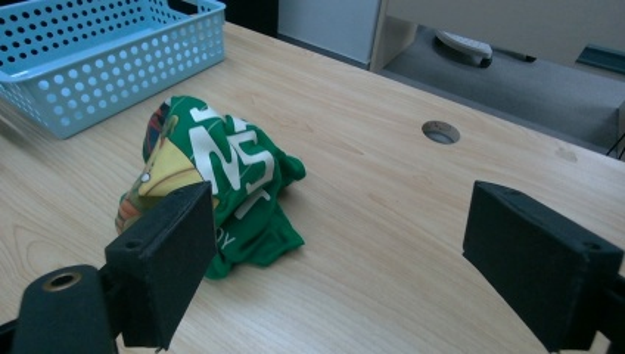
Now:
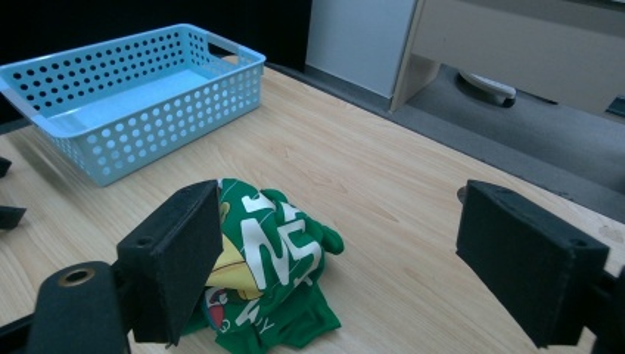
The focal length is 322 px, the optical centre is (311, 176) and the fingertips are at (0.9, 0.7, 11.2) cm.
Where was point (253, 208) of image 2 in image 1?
[201, 118]
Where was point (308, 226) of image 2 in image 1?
[261, 139]
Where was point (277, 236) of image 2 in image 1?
[226, 142]
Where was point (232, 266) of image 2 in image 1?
[182, 173]
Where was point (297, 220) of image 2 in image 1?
[247, 131]
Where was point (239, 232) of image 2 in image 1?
[188, 140]
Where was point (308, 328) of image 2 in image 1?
[273, 248]
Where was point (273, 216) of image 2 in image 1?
[221, 124]
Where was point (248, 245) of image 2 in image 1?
[197, 152]
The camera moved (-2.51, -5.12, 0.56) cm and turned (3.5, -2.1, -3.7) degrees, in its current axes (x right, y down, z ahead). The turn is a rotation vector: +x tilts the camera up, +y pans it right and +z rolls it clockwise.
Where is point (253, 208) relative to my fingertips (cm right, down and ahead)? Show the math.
Match in image 1: (201, 118)
Lens distortion: small
Without the rotation = (201, 118) rotated by (-3.5, 2.1, 3.7) degrees = (218, 132)
Parallax in y = 132 − 208 = -76 px
Pixels from centre = 132 − 176 = -44 px
Depth = (focal length × move down − pixels from centre × move ahead) ÷ parallax = (322 × (-5.12) − (-44) × 0.56) ÷ (-76) = (-1648.64 − (-24.64)) ÷ (-76) = -1624 ÷ (-76) = 21.4 cm
Right of the camera = (x − centre x) × depth ÷ focal length = (253 − 311) × 21.4 ÷ 322 = -3.9 cm
Down from the camera = (y − centre y) × depth ÷ focal length = (208 − 176) × 21.4 ÷ 322 = 2.1 cm
Offset = (right, down, depth) − fingertips = (-3.9, 2.1, 21.4) − (0.9, 0.7, 11.2) = (-4.8, 1.4, 10.2) cm
Between the fingers? no
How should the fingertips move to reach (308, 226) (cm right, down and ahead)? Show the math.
Match in image 1: (261, 139)
Lens distortion: small
Without the rotation = (261, 139) rotated by (-3.5, 2.1, 3.7) degrees = (275, 156)
Parallax in y = 156 − 226 = -70 px
Pixels from centre = 156 − 176 = -20 px
Depth = (focal length × move down − pixels from centre × move ahead) ÷ parallax = (322 × (-5.12) − (-20) × 0.56) ÷ (-70) = (-1648.64 − (-11.2)) ÷ (-70) = -1637.44 ÷ (-70) = 23.4 cm
Right of the camera = (x − centre x) × depth ÷ focal length = (308 − 311) × 23.4 ÷ 322 = -0.2 cm
Down from the camera = (y − centre y) × depth ÷ focal length = (226 − 176) × 23.4 ÷ 322 = 3.6 cm
Offset = (right, down, depth) − fingertips = (-0.2, 3.6, 23.4) − (0.9, 0.7, 11.2) = (-1.1, 2.9, 12.2) cm
Between the fingers? no
